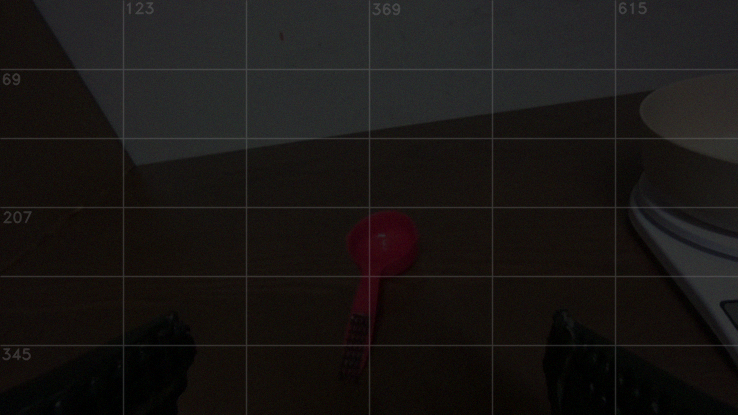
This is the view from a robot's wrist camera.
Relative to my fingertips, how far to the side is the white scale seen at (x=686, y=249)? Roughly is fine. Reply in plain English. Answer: The left-right offset of the white scale seen at (x=686, y=249) with respect to the end effector is 9 in right.
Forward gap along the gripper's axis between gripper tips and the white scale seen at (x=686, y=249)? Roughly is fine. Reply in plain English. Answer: The gripper's remaining advance to be level with the white scale seen at (x=686, y=249) is 6 in.
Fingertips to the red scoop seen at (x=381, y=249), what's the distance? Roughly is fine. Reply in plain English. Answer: The gap between the jaw tips and the red scoop seen at (x=381, y=249) is about 10 in.
